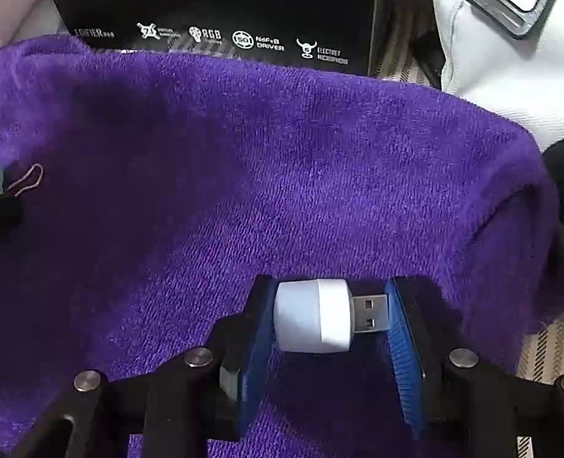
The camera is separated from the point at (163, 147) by 158 millimeters.
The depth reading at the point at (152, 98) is 151 millimeters.
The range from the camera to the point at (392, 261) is 125 millimeters.
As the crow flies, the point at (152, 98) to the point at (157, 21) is 62 millimeters.
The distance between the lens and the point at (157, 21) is 175 millimeters.
